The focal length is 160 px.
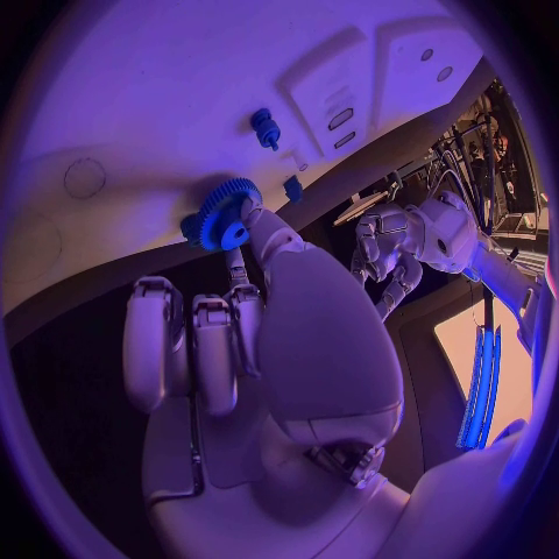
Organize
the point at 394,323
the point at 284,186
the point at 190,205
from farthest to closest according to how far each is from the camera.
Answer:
1. the point at 394,323
2. the point at 284,186
3. the point at 190,205

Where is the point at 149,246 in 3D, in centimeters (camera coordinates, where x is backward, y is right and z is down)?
(-12.3, -12.2, -2.6)

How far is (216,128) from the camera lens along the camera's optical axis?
67mm

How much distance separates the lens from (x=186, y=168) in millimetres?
79

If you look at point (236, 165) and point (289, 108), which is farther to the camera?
point (236, 165)

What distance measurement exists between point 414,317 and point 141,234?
305.2 cm

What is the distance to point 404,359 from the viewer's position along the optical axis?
1.560 m

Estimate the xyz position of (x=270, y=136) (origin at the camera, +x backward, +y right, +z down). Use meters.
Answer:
(-0.076, -0.003, -0.065)

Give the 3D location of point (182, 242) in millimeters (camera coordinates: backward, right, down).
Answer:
(-171, -114, -36)

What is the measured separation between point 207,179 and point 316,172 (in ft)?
0.482

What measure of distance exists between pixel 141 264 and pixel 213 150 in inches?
5.82

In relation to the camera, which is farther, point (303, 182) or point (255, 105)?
point (303, 182)

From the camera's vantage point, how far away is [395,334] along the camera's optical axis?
2.025 meters

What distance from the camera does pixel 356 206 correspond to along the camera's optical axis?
1305 millimetres

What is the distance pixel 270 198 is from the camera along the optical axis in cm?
19.5

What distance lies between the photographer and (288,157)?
12.9 cm

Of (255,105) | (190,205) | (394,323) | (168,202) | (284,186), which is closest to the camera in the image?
(255,105)

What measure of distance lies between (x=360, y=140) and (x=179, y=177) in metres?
0.178

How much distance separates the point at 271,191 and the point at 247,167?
2.68 inches

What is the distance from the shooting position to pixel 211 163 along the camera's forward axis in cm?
8.9

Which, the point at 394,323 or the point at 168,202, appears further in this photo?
the point at 394,323

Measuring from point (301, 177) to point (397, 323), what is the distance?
2.947 m

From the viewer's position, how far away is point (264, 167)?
12.6 centimetres
